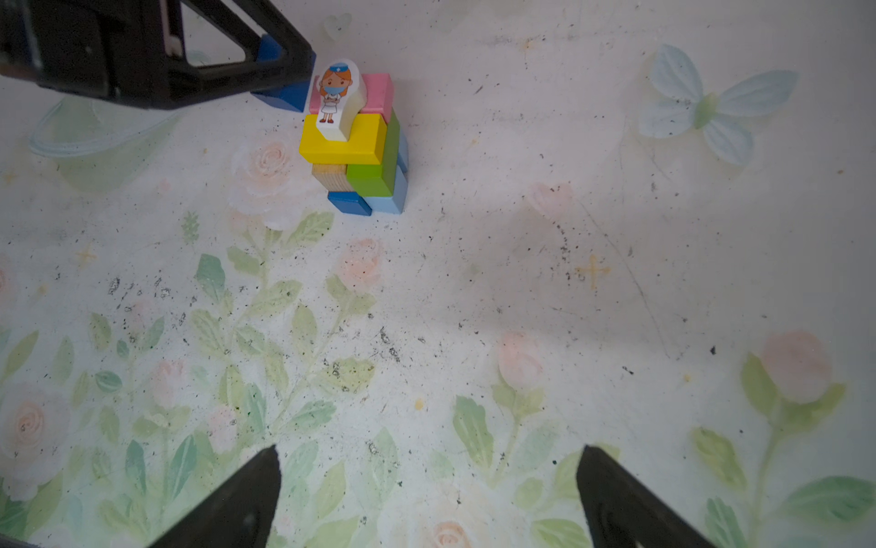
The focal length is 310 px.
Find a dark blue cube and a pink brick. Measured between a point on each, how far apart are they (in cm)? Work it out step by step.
Dark blue cube: at (348, 202), depth ~ 26.6 cm
Pink brick: at (378, 82), depth ~ 22.4 cm
Difference across the image ~ 7.8 cm
Depth difference = 26.6 - 22.4 = 4.2 cm
Straight-line distance = sqrt(difference across the image**2 + depth difference**2) = sqrt(7.8**2 + 4.2**2) = 8.9 cm
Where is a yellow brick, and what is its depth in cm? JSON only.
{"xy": [363, 149], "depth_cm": 21.7}
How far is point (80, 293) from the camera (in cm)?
34.1
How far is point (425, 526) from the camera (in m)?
0.238
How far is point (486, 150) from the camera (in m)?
0.280
